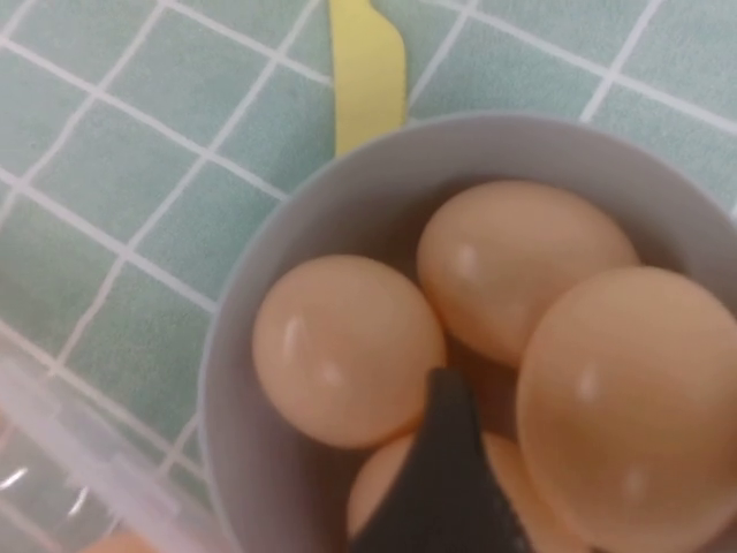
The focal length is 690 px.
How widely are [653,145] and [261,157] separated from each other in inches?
4.91

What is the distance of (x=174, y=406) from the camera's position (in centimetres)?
21.5

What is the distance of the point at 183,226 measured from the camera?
0.771ft

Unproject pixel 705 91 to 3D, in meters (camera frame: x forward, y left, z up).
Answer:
(0.215, -0.106, 0.059)

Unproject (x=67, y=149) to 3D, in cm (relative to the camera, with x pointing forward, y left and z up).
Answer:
(25.4, 10.6, 4.9)

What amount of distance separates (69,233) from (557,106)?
0.169 metres

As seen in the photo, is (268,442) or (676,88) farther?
(676,88)

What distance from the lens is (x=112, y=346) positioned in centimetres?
22.6

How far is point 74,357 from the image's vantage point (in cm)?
22.6

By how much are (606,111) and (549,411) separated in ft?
0.380

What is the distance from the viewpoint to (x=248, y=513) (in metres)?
0.161

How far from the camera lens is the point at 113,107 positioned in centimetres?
25.6

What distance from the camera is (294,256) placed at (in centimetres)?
18.7

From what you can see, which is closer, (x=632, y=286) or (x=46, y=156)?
(x=632, y=286)

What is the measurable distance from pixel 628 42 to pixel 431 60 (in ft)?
0.205

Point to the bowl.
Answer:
[236,379]

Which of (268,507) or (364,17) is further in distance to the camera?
(364,17)

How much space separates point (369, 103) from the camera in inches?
9.16
